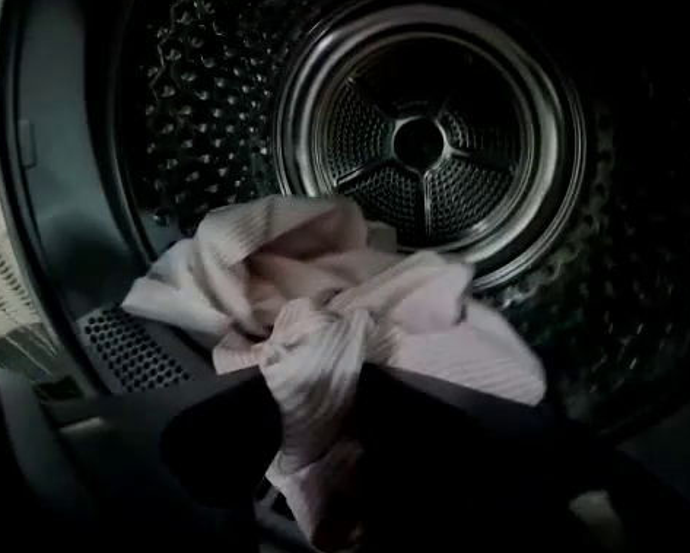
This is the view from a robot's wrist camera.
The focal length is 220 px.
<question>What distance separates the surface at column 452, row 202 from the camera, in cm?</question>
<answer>around 38 centimetres</answer>
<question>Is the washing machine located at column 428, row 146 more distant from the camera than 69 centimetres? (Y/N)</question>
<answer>N</answer>
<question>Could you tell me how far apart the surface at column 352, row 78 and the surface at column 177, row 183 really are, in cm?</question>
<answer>around 34 centimetres</answer>
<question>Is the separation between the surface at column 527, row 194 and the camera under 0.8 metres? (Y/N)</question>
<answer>Y</answer>
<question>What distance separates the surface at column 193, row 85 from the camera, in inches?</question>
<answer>around 7 inches</answer>
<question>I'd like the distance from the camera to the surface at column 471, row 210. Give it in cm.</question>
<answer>around 37 centimetres</answer>
